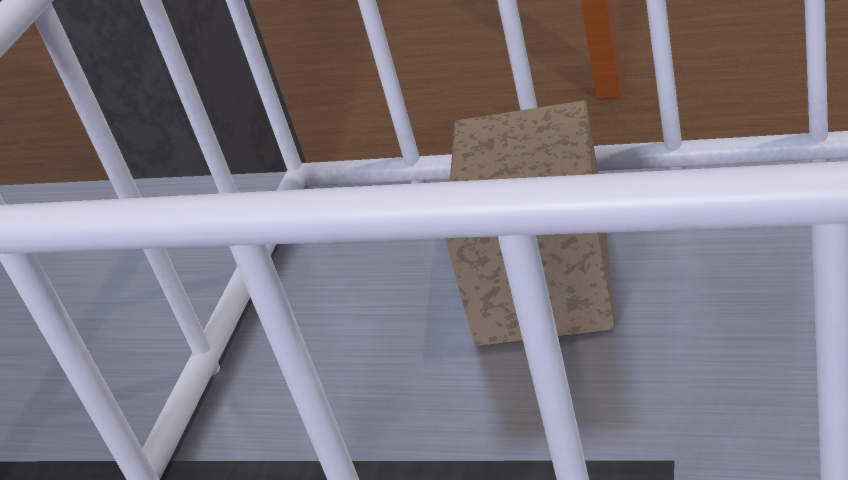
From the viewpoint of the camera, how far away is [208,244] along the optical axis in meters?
0.204

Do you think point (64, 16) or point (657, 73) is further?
point (64, 16)

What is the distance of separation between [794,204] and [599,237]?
17.6 centimetres

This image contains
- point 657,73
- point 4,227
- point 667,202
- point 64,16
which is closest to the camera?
point 667,202

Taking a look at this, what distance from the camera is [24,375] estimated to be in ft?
1.357

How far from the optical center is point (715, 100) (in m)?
1.970

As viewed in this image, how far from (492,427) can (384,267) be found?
9.1 centimetres

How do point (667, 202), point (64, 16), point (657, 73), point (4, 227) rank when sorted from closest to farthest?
point (667, 202) < point (4, 227) < point (657, 73) < point (64, 16)

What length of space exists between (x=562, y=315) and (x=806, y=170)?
0.192 meters

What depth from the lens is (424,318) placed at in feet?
1.276

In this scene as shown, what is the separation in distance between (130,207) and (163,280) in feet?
0.532

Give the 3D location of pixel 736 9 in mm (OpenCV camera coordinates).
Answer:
(581, -428, 2188)

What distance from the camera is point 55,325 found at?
230 mm

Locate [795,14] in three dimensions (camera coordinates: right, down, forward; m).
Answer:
(0.671, -0.407, 2.126)

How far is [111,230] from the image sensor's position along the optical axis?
0.207 meters

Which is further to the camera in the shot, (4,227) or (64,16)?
(64,16)

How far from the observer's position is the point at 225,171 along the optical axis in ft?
1.315

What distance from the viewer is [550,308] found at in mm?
201

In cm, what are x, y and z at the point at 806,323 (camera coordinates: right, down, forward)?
(11.3, 2.5, 34.8)

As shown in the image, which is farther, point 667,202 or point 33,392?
point 33,392

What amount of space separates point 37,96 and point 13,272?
8.202 ft

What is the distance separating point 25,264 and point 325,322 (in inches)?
7.23

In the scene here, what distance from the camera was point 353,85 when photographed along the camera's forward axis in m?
2.294
